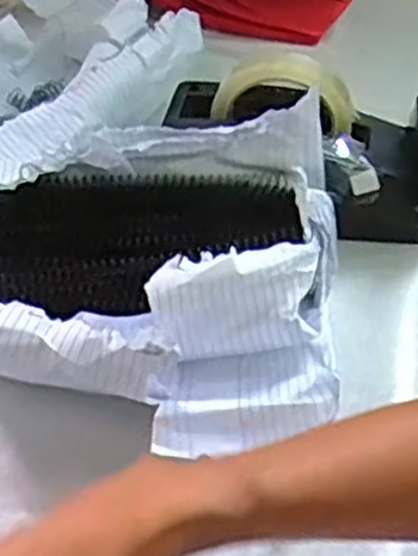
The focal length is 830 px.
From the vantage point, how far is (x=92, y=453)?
0.50m

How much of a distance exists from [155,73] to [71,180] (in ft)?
0.63

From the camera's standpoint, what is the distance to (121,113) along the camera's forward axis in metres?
0.66

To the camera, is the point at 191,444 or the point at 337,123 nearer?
the point at 191,444

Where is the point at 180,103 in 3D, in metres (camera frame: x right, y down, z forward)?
(-0.022, -0.135, 0.629)

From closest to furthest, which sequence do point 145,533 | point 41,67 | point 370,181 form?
point 145,533
point 370,181
point 41,67

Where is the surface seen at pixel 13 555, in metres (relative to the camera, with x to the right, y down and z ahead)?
(-0.071, 0.100, 0.317)

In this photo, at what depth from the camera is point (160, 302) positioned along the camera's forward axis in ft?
1.54

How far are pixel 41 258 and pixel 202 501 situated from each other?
0.881 feet

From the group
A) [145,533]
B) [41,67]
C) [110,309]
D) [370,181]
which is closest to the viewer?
[145,533]

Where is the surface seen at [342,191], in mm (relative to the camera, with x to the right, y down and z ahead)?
(95, -62, 587)

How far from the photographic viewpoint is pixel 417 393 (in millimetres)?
527

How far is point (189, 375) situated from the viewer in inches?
20.69

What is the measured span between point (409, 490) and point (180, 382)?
0.662 feet

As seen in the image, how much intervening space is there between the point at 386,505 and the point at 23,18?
0.66m

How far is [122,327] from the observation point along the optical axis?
492 mm

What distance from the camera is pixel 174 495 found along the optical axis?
318 mm

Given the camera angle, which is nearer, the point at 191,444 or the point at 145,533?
the point at 145,533

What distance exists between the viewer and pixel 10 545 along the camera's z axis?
327 mm

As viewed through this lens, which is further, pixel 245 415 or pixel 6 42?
pixel 6 42

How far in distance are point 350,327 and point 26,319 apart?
0.21 meters

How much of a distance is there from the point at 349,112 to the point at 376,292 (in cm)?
12.8

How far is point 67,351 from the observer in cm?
46.3
